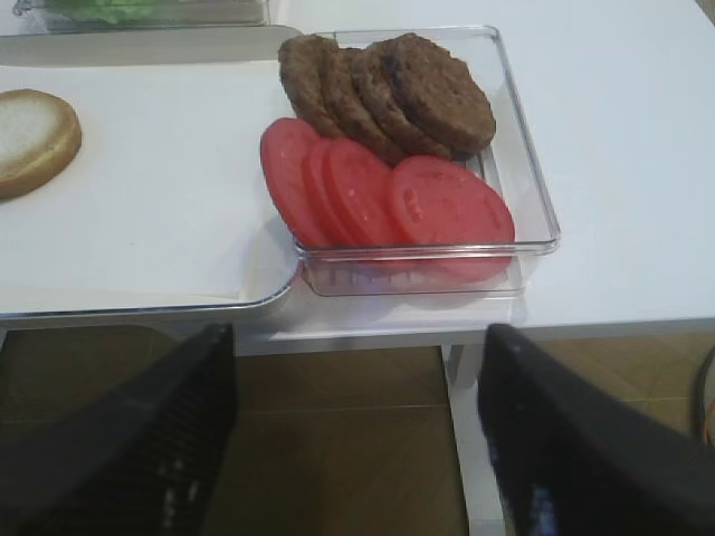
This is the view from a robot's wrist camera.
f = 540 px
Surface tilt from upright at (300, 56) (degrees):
65 deg
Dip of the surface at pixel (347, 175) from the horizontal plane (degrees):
47 deg
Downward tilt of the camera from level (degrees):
56 deg
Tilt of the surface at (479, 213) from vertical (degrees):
72 deg
